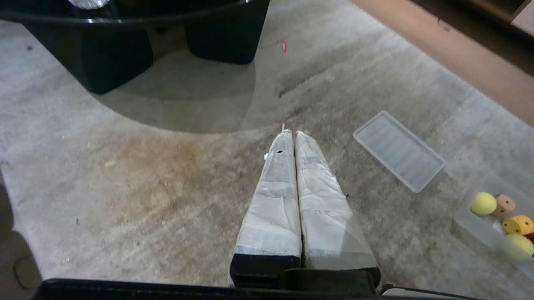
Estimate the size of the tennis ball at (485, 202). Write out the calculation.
Real size ≈ 6.3 cm
Edge pixels: (480, 214), (490, 194)
Apparent size = √((490 - 480)² + (214 - 194)²) = 22 px
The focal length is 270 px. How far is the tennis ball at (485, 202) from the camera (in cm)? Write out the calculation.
Distance = focal length × real size / apparent size = 270 × 6.3 / 22 = 77.3 cm
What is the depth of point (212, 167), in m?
0.773
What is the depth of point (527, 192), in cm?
84.5
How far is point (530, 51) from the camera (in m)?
1.258
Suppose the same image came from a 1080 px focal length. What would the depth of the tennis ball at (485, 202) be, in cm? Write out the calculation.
Distance = focal length × real size / apparent size = 1080 × 6.3 / 22 = 309.3 cm
